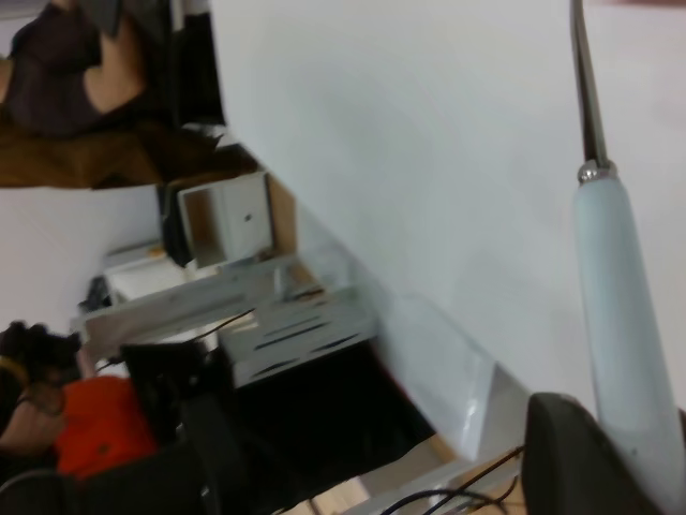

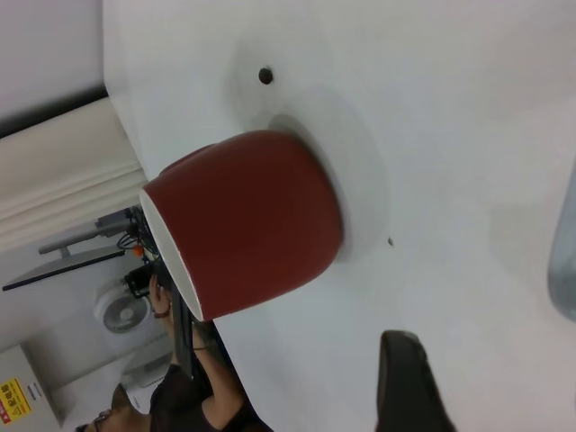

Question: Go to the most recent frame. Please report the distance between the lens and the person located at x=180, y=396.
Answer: about 7.1 feet

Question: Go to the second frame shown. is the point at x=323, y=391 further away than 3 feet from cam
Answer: no

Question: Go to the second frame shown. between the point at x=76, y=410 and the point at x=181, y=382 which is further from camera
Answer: the point at x=76, y=410

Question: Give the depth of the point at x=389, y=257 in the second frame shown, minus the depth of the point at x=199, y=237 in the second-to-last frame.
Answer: -10.1 feet

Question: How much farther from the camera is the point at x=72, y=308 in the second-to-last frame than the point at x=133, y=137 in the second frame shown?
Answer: 9.3 feet

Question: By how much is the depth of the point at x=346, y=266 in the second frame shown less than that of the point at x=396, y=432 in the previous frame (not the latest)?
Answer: 3.5 feet

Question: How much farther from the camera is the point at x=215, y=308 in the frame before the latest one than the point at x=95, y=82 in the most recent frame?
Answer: 2.4 feet

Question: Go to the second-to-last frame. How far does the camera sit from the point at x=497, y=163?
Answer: about 1.2 feet

